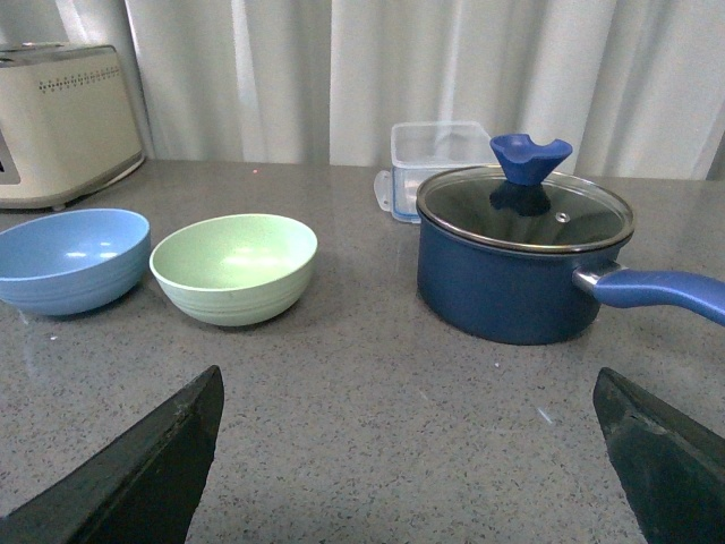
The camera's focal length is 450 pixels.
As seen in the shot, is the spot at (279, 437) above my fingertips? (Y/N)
N
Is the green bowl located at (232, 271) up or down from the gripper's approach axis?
down
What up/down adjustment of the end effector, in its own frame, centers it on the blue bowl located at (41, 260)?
down: 0.126 metres
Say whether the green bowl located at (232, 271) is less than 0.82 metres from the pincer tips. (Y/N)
Y
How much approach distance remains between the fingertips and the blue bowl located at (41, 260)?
0.294 metres
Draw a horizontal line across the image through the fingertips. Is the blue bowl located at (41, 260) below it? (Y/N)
N
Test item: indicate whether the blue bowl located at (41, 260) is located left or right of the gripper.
left
